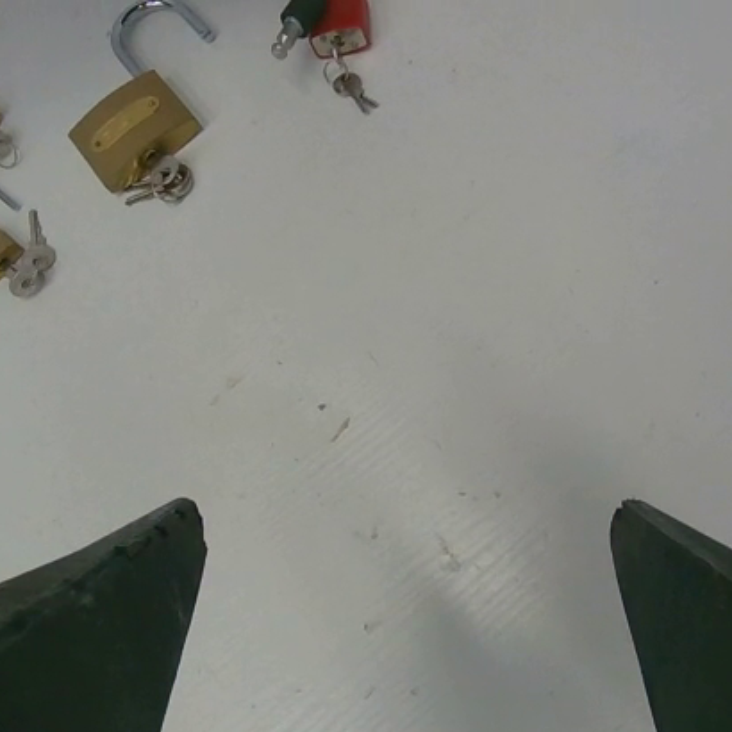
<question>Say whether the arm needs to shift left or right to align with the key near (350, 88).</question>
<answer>left</answer>
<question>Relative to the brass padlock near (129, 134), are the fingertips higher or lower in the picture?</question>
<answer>lower</answer>
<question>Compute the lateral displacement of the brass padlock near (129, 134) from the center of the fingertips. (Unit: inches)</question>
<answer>6.5 inches to the left</answer>
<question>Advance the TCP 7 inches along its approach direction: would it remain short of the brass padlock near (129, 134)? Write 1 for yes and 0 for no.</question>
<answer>1</answer>
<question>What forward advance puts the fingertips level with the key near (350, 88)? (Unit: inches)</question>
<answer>around 12.9 inches</answer>
